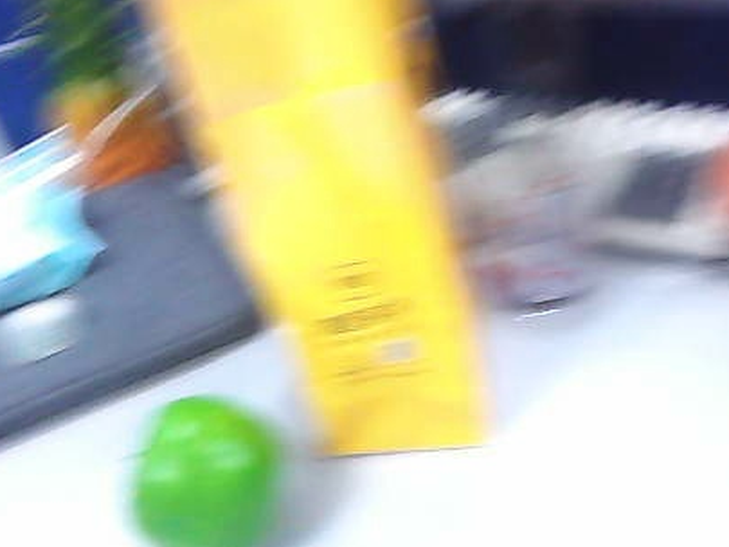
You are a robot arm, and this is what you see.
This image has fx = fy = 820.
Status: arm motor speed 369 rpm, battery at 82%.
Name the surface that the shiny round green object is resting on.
The shiny round green object is resting on a white surface.
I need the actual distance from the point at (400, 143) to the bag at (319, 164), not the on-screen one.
around 0.037m
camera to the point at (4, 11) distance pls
around 0.865m
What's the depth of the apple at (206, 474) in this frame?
around 0.383m
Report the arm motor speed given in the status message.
The arm motor speed is 369 rpm.
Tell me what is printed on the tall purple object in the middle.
The tall object in the middle is yellow, not purple, and the dark print near its lower end is too blurry to read.
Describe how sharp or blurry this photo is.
The photo is very blurry, with streaks that look like motion blur.
